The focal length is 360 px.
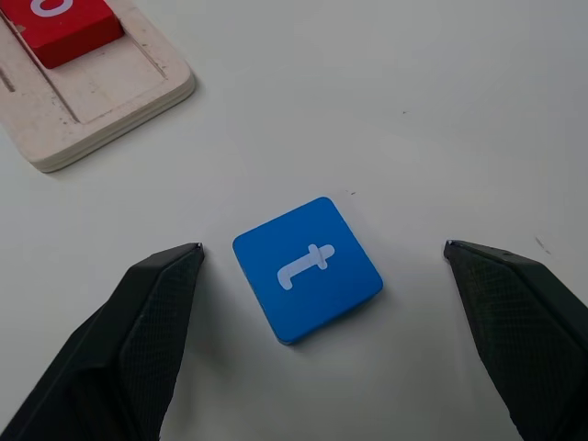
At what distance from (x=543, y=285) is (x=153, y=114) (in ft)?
0.385

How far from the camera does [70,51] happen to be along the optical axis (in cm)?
12.6

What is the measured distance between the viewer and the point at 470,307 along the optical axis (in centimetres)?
8.6

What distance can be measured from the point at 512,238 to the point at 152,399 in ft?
0.342

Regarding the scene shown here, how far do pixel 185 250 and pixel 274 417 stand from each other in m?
0.045

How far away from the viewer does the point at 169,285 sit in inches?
2.97

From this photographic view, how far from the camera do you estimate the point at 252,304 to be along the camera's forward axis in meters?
0.096

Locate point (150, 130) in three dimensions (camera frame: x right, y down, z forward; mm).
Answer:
(-46, -30, 120)

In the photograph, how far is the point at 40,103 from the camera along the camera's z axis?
115 millimetres

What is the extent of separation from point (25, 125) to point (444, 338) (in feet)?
0.454

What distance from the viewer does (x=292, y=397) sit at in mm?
88

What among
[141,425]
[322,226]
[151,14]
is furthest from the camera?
[151,14]

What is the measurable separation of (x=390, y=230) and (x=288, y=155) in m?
0.040

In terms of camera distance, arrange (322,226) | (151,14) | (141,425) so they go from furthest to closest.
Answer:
(151,14) > (322,226) > (141,425)

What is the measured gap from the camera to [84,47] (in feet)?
0.418

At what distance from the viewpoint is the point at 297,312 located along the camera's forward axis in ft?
0.291

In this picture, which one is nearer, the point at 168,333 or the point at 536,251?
the point at 168,333

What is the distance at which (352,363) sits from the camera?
0.299ft

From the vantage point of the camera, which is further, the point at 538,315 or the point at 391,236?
the point at 391,236

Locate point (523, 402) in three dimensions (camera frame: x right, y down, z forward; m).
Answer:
(0.045, 0.035, 0.069)

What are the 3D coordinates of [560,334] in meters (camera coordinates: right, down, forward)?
(0.046, 0.019, 0.060)

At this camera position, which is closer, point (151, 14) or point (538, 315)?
point (538, 315)
